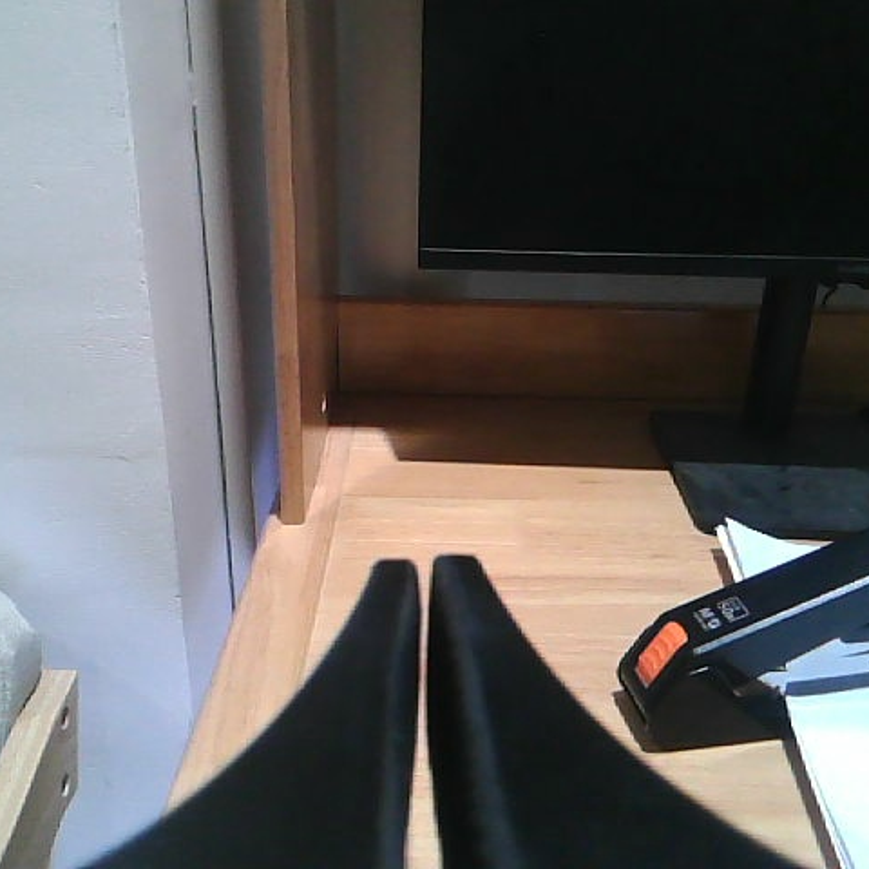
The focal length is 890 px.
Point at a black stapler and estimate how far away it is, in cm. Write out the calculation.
Pixel: (811, 625)
Endpoints: (764, 572), (812, 691)
Apparent size = √((812 - 764)² + (691 - 572)²) = 128 px
Actual size ≈ 6.1 cm
Distance from the camera = focal length · actual size / apparent size = 890 · 6.1 / 128 = 42.4 cm
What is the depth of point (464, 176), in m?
0.524
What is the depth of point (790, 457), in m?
0.624
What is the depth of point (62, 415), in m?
0.511
